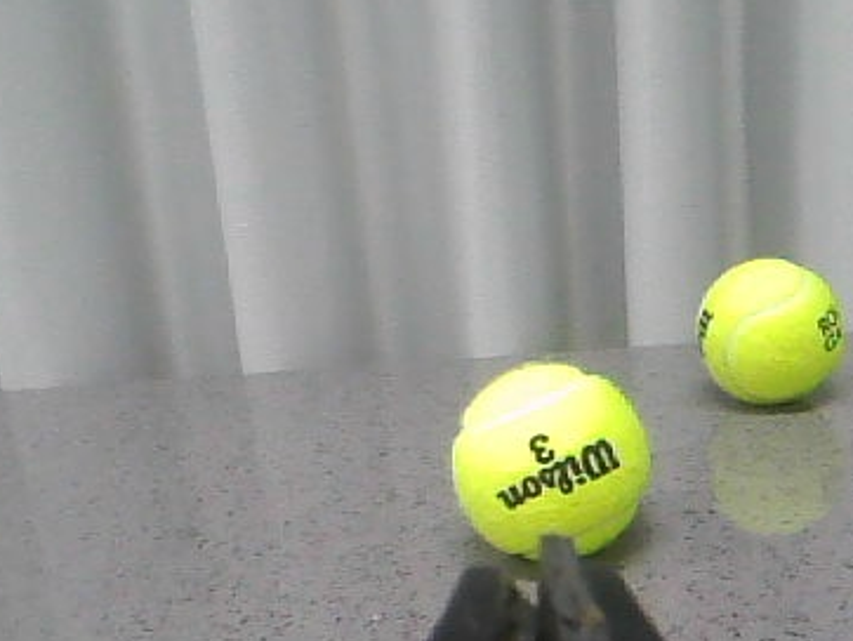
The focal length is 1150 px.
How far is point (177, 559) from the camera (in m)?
0.43
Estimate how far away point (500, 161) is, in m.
0.65
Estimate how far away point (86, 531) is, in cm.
47.1
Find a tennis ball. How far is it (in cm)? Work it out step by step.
Position in the image: (550, 458)
Edge pixels: (451, 459), (651, 459)
Apparent size = 651 − 451 = 200 px
Actual size ≈ 6.8 cm
Depth = focal length × actual size ÷ apparent size = 1150 × 6.8 ÷ 200 = 39.1 cm
